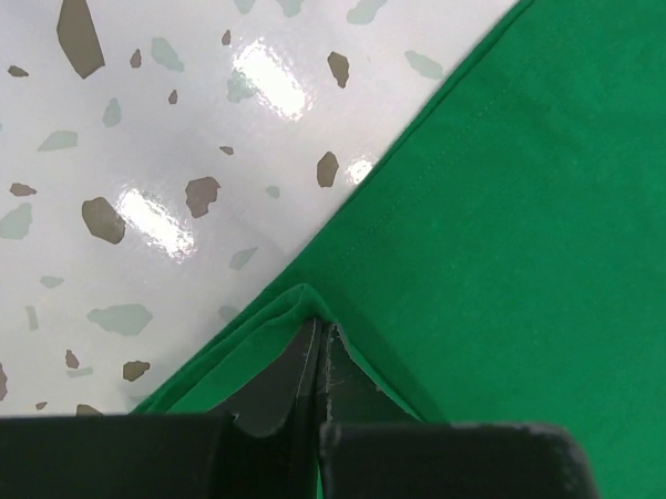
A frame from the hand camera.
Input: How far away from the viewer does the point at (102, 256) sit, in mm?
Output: 173
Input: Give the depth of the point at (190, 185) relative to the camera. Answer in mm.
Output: 169
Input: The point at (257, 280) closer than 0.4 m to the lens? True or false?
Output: true
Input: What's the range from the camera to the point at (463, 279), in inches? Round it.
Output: 7
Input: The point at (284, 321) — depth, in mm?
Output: 174
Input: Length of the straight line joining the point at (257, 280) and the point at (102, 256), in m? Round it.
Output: 0.06
